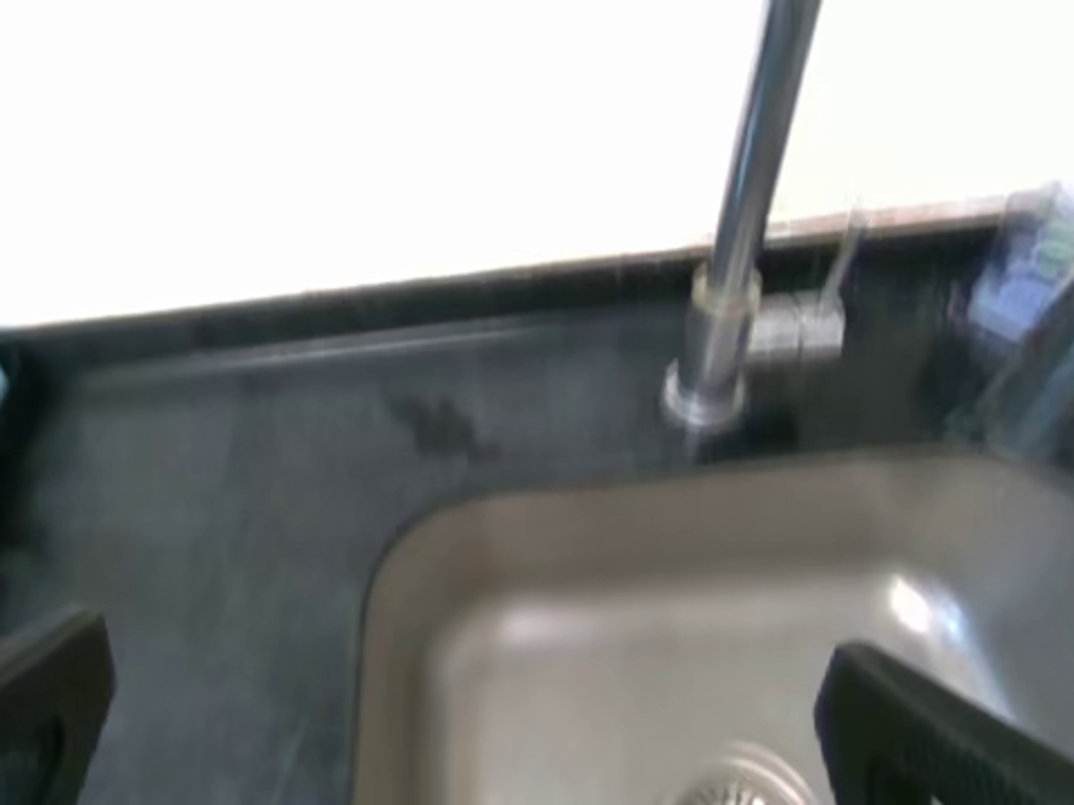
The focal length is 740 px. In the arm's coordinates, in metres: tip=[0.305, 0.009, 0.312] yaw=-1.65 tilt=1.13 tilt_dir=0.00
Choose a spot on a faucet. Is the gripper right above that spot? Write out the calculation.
Faucet: at (748, 224)
Where the gripper would land: below the picture
Offset right in the picture: about 0.111 m
Offset up in the picture: about 0.264 m
Picture right, in the arm's axes = (cos(yaw), sin(yaw)) = (cos(-1.65), sin(-1.65)) = (-0.079, -0.997)
Picture up, in the arm's axes = (-sin(yaw), cos(yaw)) = (0.997, -0.079)
Move = offset right * picture right + offset up * picture up = 0.111 * (-0.079, -0.997) + 0.264 * (0.997, -0.079) = (0.254, -0.132) m
Goal = tip + move = (0.305, 0.009) + (0.254, -0.132) = (0.559, -0.123) m
Length of the move = sqrt(0.254^2 + (-0.132)^2) = 0.286 m
Lined up (within 0.02 m)? 0.286 >= 0.02, so no
